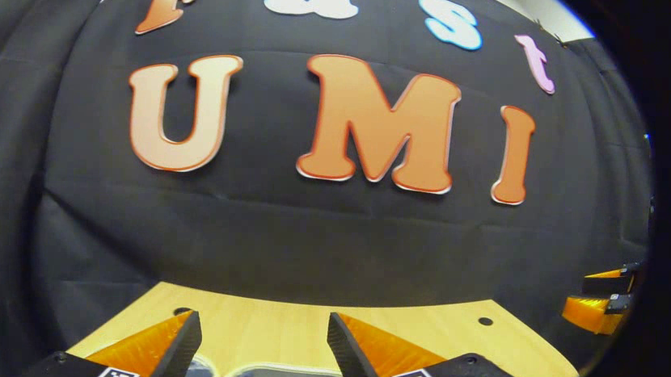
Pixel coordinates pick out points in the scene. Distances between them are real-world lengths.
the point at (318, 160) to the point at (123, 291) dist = 0.731 m.
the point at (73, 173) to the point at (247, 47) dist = 0.663 m.
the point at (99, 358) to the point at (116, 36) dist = 0.875 m.
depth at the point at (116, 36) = 0.419 m.
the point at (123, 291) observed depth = 0.527 m.
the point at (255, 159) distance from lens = 0.551 m.
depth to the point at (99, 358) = 0.050 m.
